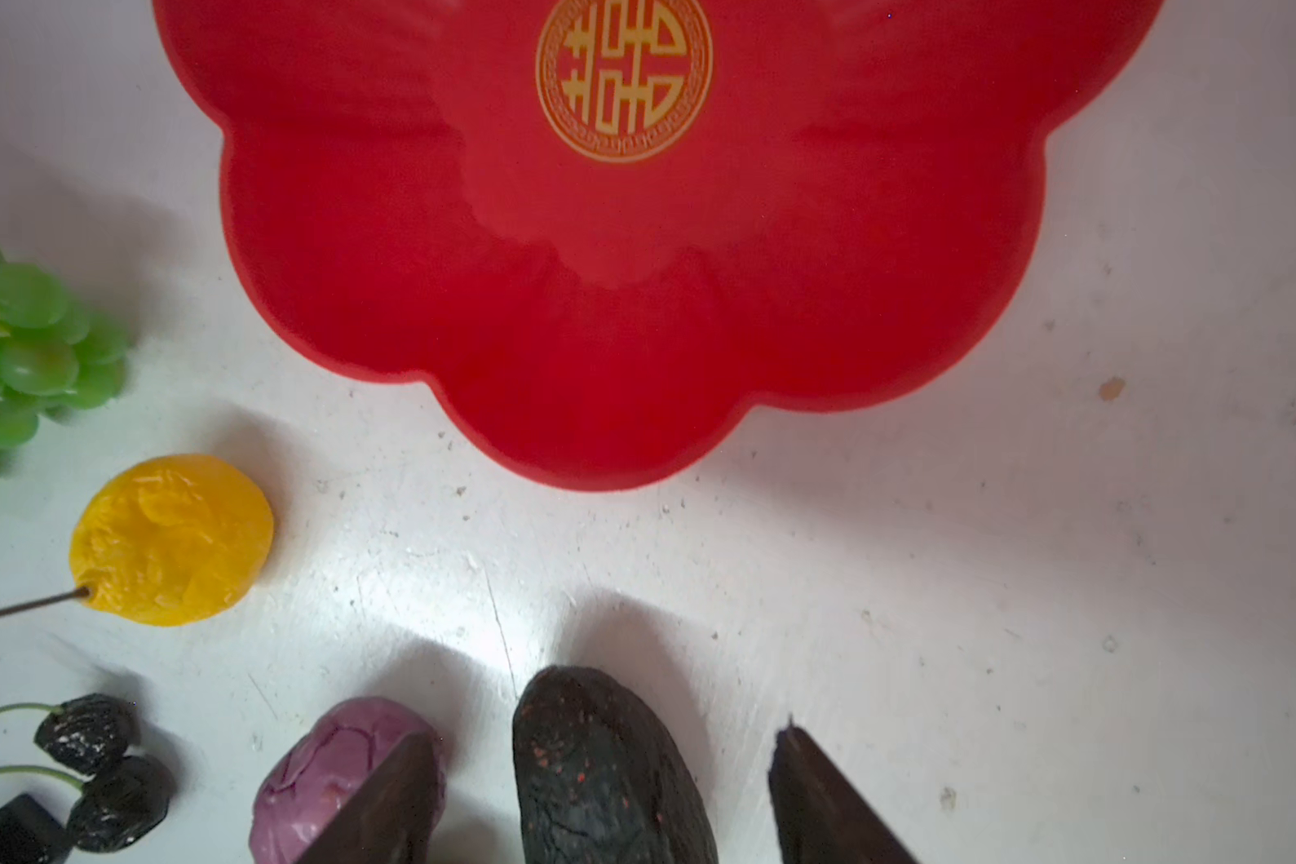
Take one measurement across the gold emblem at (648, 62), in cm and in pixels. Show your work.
Actual size ≈ 5.9 cm
Edge pixels: (537, 62), (712, 62)
Size in the image = 712 − 537 = 175 px
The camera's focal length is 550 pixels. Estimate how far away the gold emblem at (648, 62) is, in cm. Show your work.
Distance = focal length × actual size ÷ size in the image = 550 × 5.9 ÷ 175 = 18.5 cm
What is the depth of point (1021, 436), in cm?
17.7
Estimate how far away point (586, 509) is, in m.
0.20
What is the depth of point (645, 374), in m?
0.17
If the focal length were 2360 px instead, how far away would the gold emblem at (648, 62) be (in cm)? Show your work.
Distance = focal length × actual size ÷ size in the image = 2360 × 5.9 ÷ 175 = 79.6 cm
